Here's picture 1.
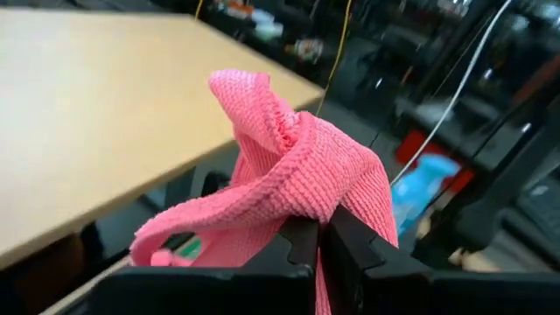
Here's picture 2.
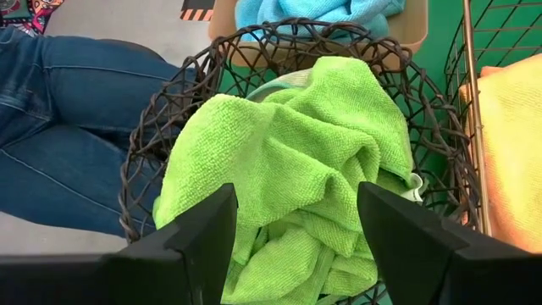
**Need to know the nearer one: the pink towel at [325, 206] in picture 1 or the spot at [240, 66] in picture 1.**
The pink towel at [325, 206] in picture 1.

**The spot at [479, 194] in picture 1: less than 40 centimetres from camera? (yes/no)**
No.

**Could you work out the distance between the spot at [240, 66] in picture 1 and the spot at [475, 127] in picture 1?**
85.9 centimetres.

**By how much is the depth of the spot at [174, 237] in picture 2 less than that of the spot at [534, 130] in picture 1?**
38.3 centimetres.

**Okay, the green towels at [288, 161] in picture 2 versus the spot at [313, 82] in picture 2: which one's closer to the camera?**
The green towels at [288, 161] in picture 2.

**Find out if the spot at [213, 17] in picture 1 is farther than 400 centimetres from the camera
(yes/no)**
No.

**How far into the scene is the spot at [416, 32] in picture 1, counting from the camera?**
273.2 centimetres.

